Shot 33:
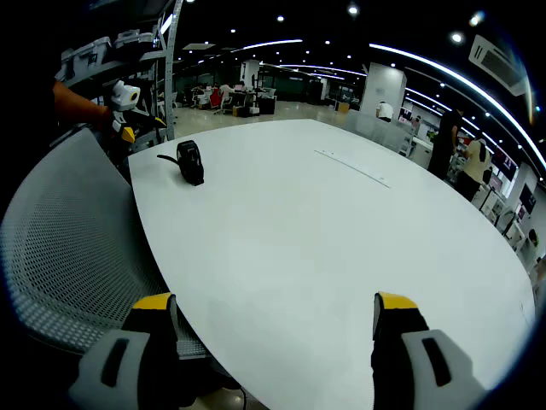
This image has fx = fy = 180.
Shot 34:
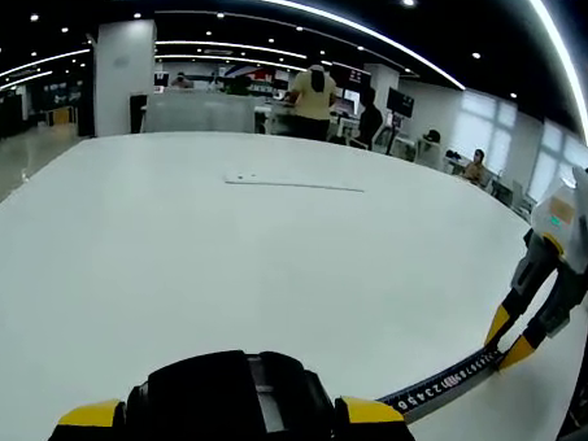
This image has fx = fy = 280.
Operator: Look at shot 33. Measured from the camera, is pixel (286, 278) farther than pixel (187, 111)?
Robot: Nope.
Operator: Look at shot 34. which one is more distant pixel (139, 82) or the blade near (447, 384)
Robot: Pixel (139, 82).
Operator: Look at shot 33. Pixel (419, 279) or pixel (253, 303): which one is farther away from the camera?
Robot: Pixel (419, 279).
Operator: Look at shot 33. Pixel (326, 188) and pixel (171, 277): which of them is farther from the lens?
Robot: Pixel (326, 188).
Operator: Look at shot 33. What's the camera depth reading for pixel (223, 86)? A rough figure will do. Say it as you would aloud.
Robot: Four hundred two centimetres.
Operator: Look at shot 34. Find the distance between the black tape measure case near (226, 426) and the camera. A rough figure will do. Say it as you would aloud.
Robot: Six centimetres.
